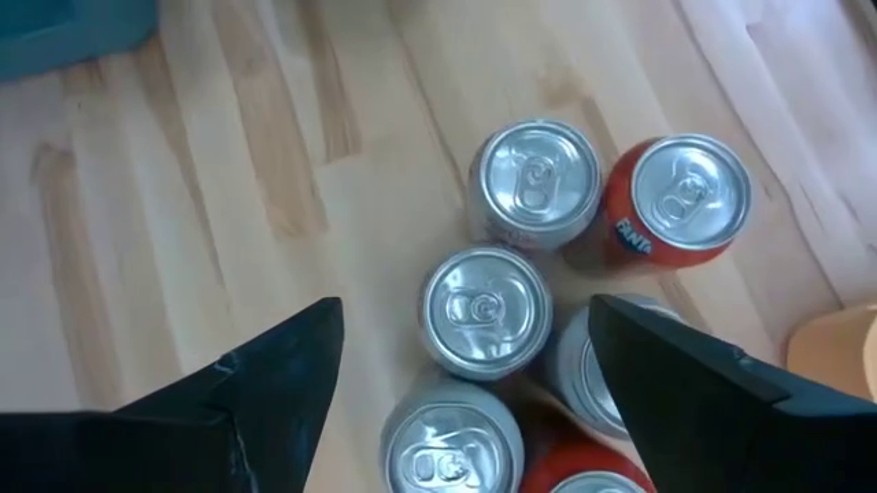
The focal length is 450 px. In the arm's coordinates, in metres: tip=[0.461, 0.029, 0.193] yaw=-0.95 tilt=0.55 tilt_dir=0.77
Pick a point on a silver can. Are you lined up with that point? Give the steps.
Silver can: pixel (485, 299)
Where the gripper would land: (478, 323)
Gap right in the image ≈ 0.003 m
Gap up in the image ≈ 0.010 m
Image right, in the arm's axes = (cos(yaw), sin(yaw)) = (cos(-0.95), sin(-0.95)) = (0.582, -0.813)
Image up, in the arm's axes = (-sin(yaw), cos(yaw)) = (0.813, 0.582)
Move = gap right · image right + gap up · image up = 0.003 · (0.582, -0.813) + 0.010 · (0.813, 0.582) = (0.010, 0.003) m
Goal = tip + move = (0.461, 0.029) + (0.010, 0.003) = (0.471, 0.032) m
Length of the move = √(0.010² + 0.003²) = 0.010 m
Lined up (within 0.02 m)? 0.010 < 0.02, so yes
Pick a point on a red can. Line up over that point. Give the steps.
Red can: pixel (668, 223)
Where the gripper would land: (478, 323)
Gap right in the image ≈ 0.085 m
Gap up in the image ≈ 0.043 m
Image right, in the arm's axes = (cos(yaw), sin(yaw)) = (cos(-0.95), sin(-0.95)) = (0.582, -0.813)
Image up, in the arm's axes = (-sin(yaw), cos(yaw)) = (0.813, 0.582)
Move = gap right · image right + gap up · image up = 0.085 · (0.582, -0.813) + 0.043 · (0.813, 0.582) = (0.084, -0.044) m
Goal = tip + move = (0.461, 0.029) + (0.084, -0.044) = (0.545, -0.015) m
Length of the move = √(0.084² + (-0.044)²) = 0.095 m
Already lined up (within 0.02 m)? 0.095 ≥ 0.02, so no
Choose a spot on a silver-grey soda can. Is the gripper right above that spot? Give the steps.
Silver-grey soda can: pixel (535, 173)
Where the gripper would land: (478, 323)
Gap right in the image ≈ 0.027 m
Gap up in the image ≈ 0.067 m
Image right, in the arm's axes = (cos(yaw), sin(yaw)) = (cos(-0.95), sin(-0.95)) = (0.582, -0.813)
Image up, in the arm's axes = (-sin(yaw), cos(yaw)) = (0.813, 0.582)
Move = gap right · image right + gap up · image up = 0.027 · (0.582, -0.813) + 0.067 · (0.813, 0.582) = (0.070, 0.017) m
Goal = tip + move = (0.461, 0.029) + (0.070, 0.017) = (0.531, 0.046) m
Length of the move = √(0.070² + 0.017²) = 0.072 m
Lined up (within 0.02 m)? 0.072 ≥ 0.02, so no
